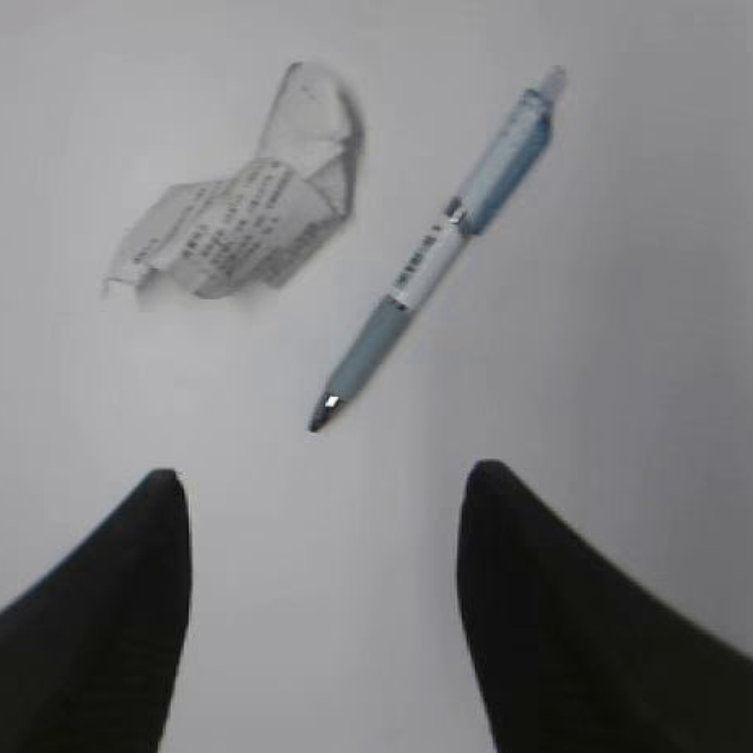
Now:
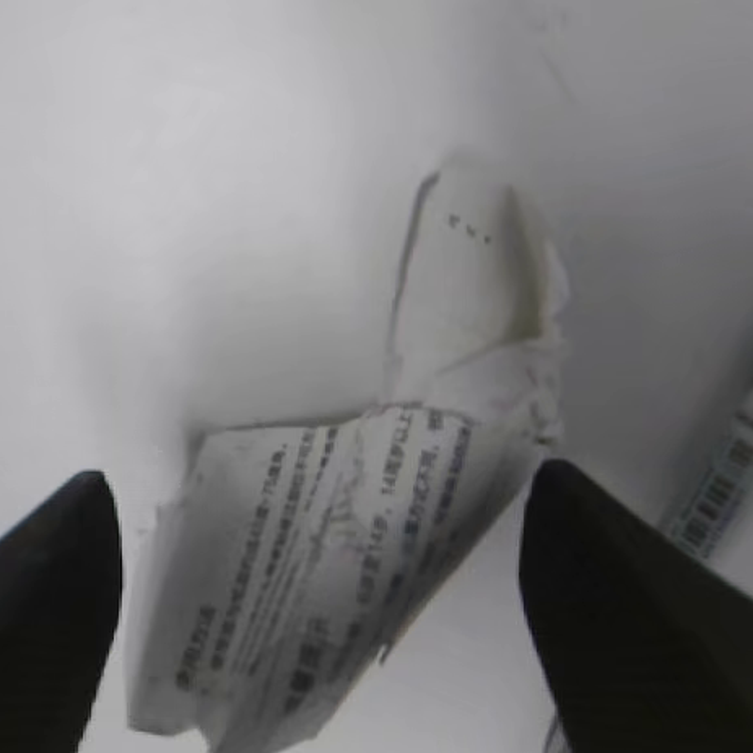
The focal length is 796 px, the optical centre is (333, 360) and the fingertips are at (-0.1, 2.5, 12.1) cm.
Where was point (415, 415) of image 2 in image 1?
[267, 161]
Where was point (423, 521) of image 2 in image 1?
[261, 201]
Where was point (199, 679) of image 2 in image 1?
[144, 260]
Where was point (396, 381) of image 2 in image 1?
[262, 152]
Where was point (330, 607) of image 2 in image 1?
[210, 222]
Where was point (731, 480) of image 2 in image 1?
[420, 253]
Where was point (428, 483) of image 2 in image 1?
[266, 187]
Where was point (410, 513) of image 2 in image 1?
[255, 197]
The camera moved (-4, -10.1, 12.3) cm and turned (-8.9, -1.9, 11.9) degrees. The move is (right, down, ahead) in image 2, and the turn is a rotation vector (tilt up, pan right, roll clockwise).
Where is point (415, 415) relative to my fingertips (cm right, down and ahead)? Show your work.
Same point in image 1: (267, 161)
Lens distortion: small
With the camera's turn undone = (267, 161) rotated by (8.9, 1.9, -11.9) degrees = (236, 41)
Parallax in y = 41 - 415 = -374 px
Pixels from centre = 41 - 360 = -319 px
Depth = (focal length * move down - pixels from centre * move ahead) / parallax = (796 * (-10.1) - (-319) * 12.3) / (-374) = (-8039.6 - (-3923.7)) / (-374) = -4115.9 / (-374) = 11.0 cm
Right of the camera = (x - centre x) * depth / focal length = (415 - 333) * 11.0 / 796 = 1.1 cm
Down from the camera = (y - centre y) * depth / focal length = (415 - 360) * 11.0 / 796 = 0.8 cm
Offset = (right, down, depth) - fingertips = (1.1, 0.8, 11.0) - (-0.1, 2.5, 12.1) = (1.2, -1.7, -1.1) cm
Between the fingers? no
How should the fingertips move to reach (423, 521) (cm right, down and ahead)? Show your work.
Same point in image 1: (261, 201)
Lens distortion: small
With the camera's turn undone = (261, 201) rotated by (8.9, 1.9, -11.9) degrees = (239, 85)
Parallax in y = 85 - 521 = -436 px
Pixels from centre = 85 - 360 = -275 px
Depth = (focal length * move down - pixels from centre * move ahead) / parallax = (796 * (-10.1) - (-275) * 12.3) / (-436) = (-8039.6 - (-3382.5)) / (-436) = -4657.1 / (-436) = 10.7 cm
Right of the camera = (x - centre x) * depth / focal length = (423 - 333) * 10.7 / 796 = 1.2 cm
Down from the camera = (y - centre y) * depth / focal length = (521 - 360) * 10.7 / 796 = 2.2 cm
Offset = (right, down, depth) - fingertips = (1.2, 2.2, 10.7) - (-0.1, 2.5, 12.1) = (1.3, -0.3, -1.4) cm
Between the fingers? yes
